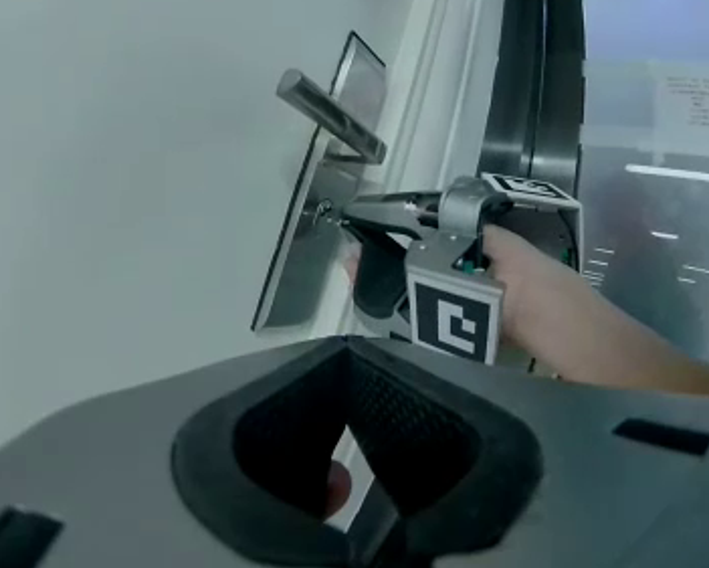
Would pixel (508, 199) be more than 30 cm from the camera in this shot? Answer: No
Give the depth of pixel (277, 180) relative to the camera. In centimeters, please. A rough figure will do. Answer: Around 26 cm.
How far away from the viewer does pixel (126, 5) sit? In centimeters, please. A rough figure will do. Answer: Approximately 11 cm.
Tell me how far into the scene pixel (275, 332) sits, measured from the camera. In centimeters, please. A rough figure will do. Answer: It's about 32 cm away.
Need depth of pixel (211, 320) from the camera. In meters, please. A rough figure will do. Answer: Its depth is about 0.26 m.
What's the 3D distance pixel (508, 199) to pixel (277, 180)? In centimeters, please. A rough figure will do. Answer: Straight line: 19 cm.
